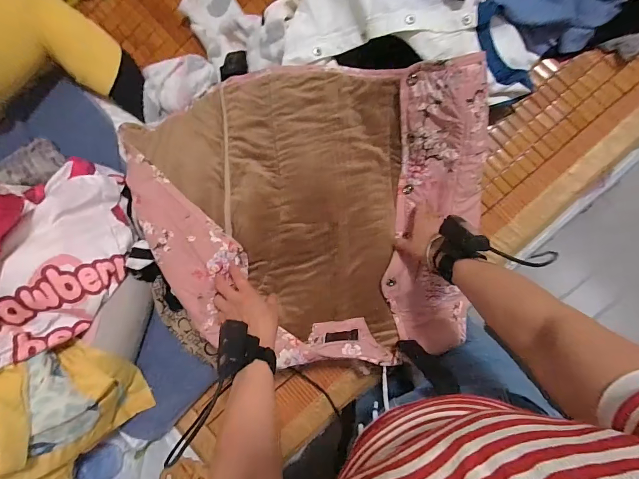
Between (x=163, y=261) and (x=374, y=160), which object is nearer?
(x=163, y=261)

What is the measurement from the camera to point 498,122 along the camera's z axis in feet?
2.13

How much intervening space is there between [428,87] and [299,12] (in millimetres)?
252

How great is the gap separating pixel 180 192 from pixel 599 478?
0.57 m

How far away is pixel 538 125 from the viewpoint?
626 millimetres

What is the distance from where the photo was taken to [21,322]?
48.8 cm

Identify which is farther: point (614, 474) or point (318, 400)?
point (318, 400)

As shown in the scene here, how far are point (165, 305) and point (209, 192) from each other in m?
0.21

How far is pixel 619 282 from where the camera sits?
120.2cm

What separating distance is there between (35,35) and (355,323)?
77.6cm

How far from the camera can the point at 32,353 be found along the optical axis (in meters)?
0.48

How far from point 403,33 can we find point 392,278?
39.7 centimetres

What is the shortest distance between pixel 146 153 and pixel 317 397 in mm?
559

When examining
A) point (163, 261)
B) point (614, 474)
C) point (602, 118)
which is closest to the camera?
point (614, 474)

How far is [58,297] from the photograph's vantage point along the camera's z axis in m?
0.50

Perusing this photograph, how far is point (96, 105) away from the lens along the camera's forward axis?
705 mm

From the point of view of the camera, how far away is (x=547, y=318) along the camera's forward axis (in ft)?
1.03

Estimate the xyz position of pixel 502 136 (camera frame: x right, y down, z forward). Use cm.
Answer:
(34.1, -19.2, 64.3)

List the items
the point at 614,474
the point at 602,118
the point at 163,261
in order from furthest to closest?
the point at 602,118 > the point at 163,261 > the point at 614,474

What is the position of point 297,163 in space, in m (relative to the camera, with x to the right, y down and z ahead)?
(-0.037, -0.125, 0.573)

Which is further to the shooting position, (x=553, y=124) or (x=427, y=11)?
(x=553, y=124)

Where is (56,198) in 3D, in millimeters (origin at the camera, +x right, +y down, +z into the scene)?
(-402, -63, 539)

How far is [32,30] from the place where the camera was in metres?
0.63
